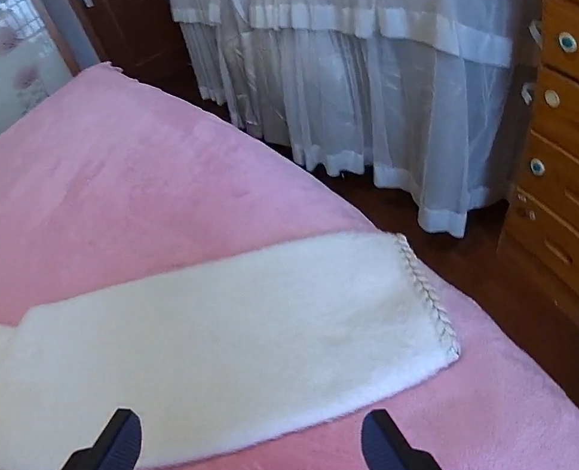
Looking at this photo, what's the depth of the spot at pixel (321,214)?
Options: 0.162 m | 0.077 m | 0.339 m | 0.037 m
0.339 m
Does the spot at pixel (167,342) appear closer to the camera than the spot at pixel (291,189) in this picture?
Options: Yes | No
Yes
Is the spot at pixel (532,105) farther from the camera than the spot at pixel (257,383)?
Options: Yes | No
Yes
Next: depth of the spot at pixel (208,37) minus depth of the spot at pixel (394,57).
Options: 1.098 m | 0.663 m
0.663 m
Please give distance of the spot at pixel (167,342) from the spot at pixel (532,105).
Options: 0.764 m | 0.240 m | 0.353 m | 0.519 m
0.764 m
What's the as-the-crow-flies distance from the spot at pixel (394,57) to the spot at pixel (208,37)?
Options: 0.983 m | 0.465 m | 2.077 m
0.983 m
